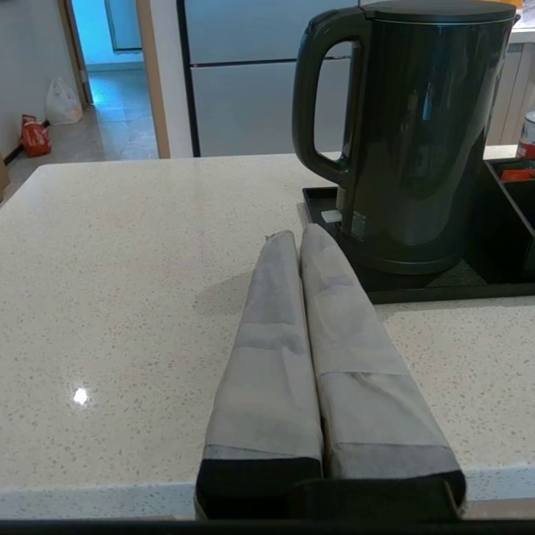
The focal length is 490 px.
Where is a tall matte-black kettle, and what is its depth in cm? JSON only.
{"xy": [429, 43], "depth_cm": 38.9}
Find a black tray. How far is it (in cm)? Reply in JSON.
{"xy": [475, 279], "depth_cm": 50.0}
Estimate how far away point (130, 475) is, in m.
0.329
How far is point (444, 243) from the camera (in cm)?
49.7
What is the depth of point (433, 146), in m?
0.438
